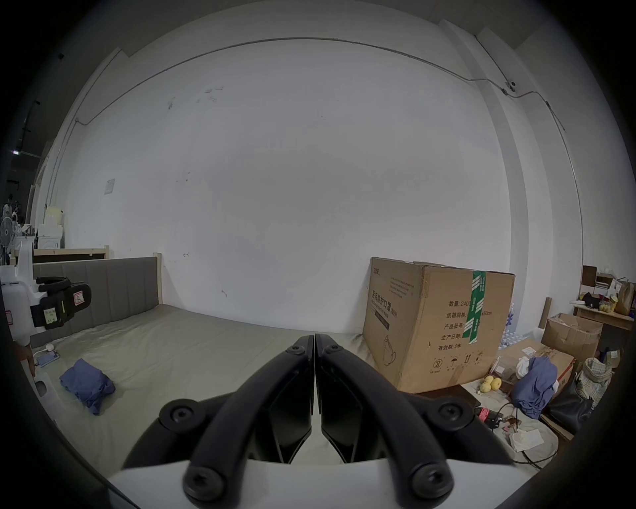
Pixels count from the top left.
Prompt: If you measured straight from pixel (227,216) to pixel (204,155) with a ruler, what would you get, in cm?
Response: 54.7 centimeters

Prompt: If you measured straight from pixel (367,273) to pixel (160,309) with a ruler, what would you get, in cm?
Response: 146.9 centimeters

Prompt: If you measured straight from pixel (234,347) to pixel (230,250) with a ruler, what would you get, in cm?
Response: 60.7 centimeters

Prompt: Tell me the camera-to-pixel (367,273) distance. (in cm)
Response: 113.9 centimeters

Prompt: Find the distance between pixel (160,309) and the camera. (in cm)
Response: 100.1 centimeters

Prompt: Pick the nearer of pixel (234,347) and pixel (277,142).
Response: Pixel (234,347)

